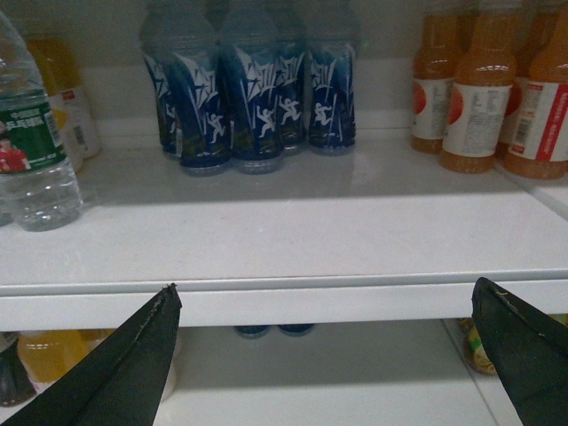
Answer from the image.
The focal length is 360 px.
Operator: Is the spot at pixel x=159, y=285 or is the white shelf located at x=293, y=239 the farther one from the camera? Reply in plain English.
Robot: Between the white shelf located at x=293, y=239 and the spot at pixel x=159, y=285, the one that lies farther from the camera is the white shelf located at x=293, y=239.
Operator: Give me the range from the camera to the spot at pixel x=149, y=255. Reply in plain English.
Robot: From where the picture was taken, the spot at pixel x=149, y=255 is about 31.5 cm away.
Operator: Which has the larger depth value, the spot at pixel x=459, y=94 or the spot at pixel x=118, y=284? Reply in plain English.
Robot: Of the two, the spot at pixel x=459, y=94 and the spot at pixel x=118, y=284, the farther is the spot at pixel x=459, y=94.
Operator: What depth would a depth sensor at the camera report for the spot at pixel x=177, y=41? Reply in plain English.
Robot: The distance between the camera and the spot at pixel x=177, y=41 comes out to 39.8 cm.
